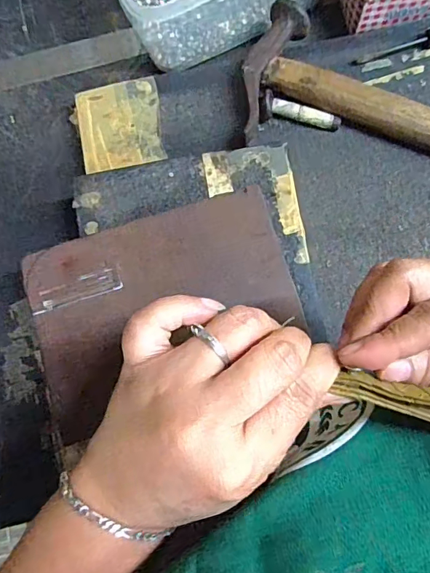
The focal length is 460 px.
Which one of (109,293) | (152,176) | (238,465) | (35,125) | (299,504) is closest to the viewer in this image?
(238,465)

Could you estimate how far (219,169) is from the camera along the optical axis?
13.91 inches

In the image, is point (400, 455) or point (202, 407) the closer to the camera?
point (202, 407)

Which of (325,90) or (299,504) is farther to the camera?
(325,90)

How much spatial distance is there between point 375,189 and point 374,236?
0.041 m

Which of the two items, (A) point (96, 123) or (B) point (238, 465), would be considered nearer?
(B) point (238, 465)

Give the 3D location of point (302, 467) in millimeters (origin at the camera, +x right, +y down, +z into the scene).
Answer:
(39, 80, 200)

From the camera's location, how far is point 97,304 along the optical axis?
1.065 feet

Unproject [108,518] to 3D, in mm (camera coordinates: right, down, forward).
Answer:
(-43, 95, 193)

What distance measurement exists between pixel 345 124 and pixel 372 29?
3.89 inches

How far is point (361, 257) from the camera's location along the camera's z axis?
14.62 inches

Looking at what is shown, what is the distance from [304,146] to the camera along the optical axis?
1.275ft

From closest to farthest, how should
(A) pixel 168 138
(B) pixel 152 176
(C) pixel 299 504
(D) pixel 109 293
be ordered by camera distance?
(C) pixel 299 504 < (D) pixel 109 293 < (B) pixel 152 176 < (A) pixel 168 138

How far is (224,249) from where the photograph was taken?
32.7cm

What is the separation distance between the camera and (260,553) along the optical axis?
17.5 cm

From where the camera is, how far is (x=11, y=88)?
450 mm

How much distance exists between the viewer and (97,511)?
19.4 centimetres

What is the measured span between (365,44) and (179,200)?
0.231 meters

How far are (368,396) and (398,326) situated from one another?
0.104ft

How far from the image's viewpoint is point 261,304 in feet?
1.046

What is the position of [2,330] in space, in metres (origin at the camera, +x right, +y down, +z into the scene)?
(-0.180, 0.037, 0.409)

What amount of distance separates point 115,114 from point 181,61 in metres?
0.081

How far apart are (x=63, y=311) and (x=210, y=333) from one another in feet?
0.593
